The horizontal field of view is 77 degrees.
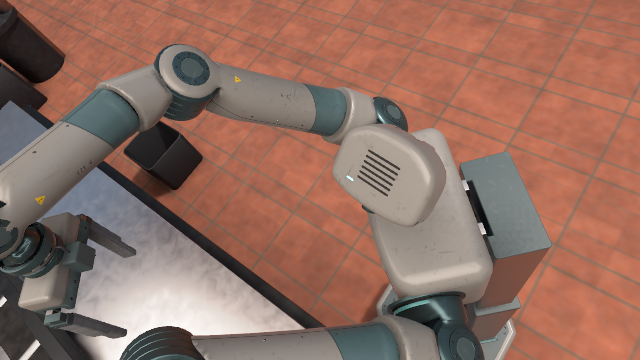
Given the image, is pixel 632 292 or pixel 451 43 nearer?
pixel 632 292

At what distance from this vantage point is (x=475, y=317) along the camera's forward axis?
3.819 ft

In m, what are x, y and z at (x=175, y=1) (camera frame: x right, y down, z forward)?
(-1.386, -1.712, 3.897)

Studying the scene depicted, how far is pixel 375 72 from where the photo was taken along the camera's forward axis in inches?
112.07

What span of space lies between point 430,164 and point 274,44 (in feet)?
9.81

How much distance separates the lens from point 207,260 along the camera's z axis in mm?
1508

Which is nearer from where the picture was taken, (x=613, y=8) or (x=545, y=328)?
(x=545, y=328)

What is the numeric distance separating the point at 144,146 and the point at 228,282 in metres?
1.74

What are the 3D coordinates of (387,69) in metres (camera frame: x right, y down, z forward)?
(0.470, -0.770, 2.831)

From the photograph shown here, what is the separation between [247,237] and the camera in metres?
2.50

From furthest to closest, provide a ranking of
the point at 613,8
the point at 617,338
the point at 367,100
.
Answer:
the point at 613,8, the point at 617,338, the point at 367,100

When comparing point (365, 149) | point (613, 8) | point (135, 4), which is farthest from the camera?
point (135, 4)

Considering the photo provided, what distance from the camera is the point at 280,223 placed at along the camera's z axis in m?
2.48

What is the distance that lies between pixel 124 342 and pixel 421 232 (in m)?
1.25

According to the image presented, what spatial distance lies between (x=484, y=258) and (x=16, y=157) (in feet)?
2.16

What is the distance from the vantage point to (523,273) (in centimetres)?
84.3

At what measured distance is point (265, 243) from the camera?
2448 millimetres

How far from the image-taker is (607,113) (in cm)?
227.5

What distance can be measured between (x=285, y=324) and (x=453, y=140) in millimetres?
1610

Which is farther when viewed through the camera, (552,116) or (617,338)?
(552,116)

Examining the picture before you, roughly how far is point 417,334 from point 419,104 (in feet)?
7.24

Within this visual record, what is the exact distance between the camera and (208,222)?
2.62 metres

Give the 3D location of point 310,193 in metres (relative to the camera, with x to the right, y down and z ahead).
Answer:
(-0.059, 0.084, 2.528)
